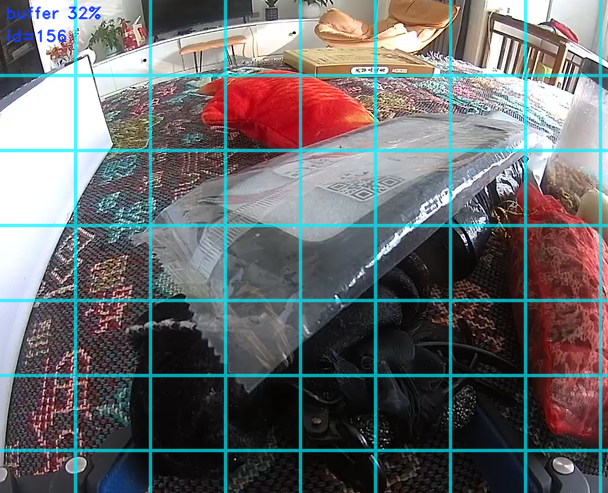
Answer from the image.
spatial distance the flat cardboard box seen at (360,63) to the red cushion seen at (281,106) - 9.5in
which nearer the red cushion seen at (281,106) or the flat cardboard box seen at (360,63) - the red cushion
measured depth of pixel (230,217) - 3.9in
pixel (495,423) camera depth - 3.0in
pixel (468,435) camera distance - 3.5in
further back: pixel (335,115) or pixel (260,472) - pixel (335,115)
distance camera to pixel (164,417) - 2.6in
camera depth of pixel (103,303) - 5.5in
